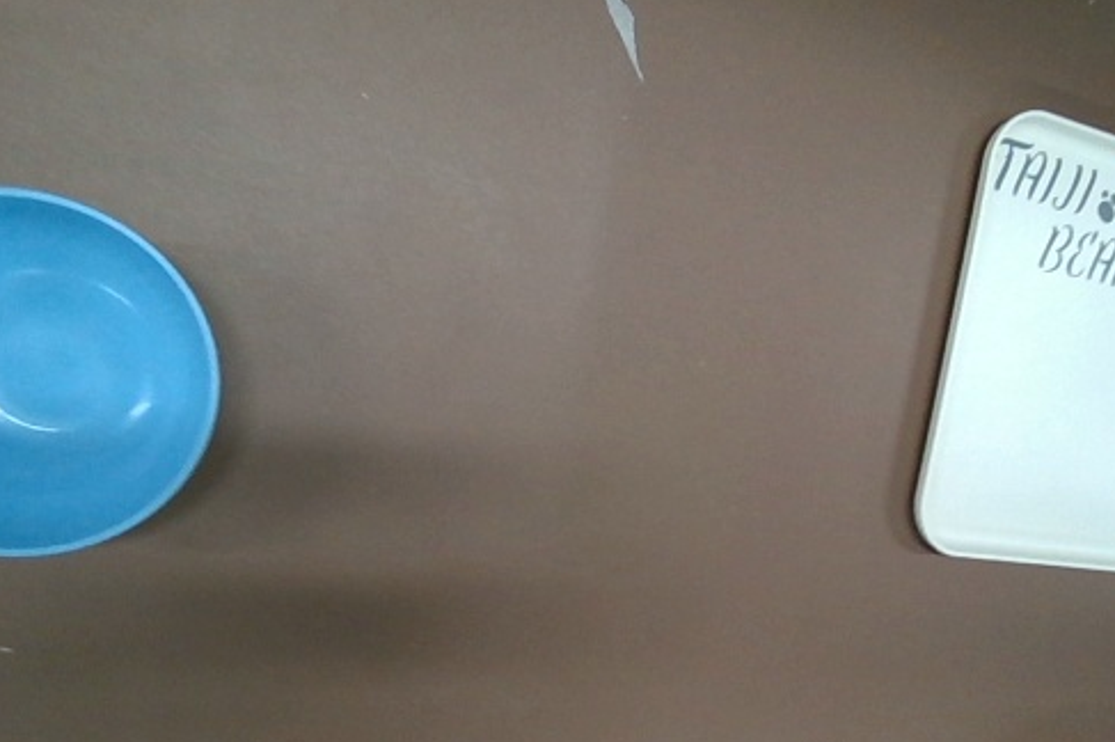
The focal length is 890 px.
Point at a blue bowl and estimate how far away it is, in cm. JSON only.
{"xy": [44, 374], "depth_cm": 35.6}
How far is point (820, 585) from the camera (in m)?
0.51
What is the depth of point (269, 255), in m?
0.39
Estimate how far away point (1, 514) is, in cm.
34.1
